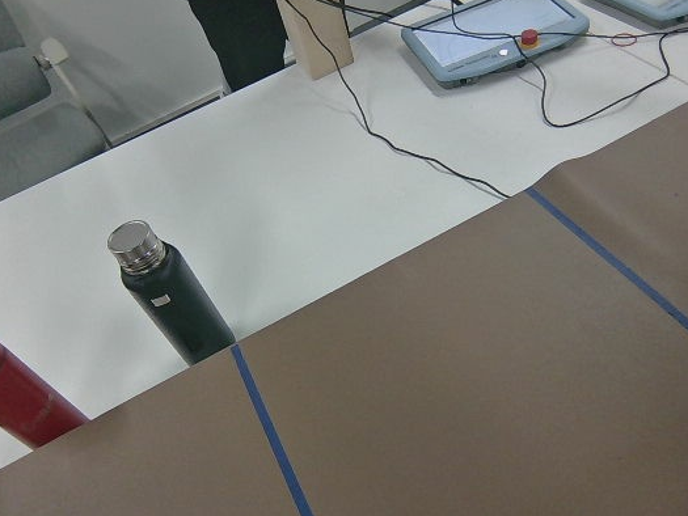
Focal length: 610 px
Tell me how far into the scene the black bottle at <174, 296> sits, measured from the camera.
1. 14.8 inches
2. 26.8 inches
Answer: 2
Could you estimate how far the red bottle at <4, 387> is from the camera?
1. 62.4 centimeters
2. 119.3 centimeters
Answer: 1
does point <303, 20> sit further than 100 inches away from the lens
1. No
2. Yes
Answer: 1
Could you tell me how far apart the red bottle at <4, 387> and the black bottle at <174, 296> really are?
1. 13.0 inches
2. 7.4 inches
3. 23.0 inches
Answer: 2
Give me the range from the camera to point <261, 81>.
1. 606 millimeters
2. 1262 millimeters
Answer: 2
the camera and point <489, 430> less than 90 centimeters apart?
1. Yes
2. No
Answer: 1
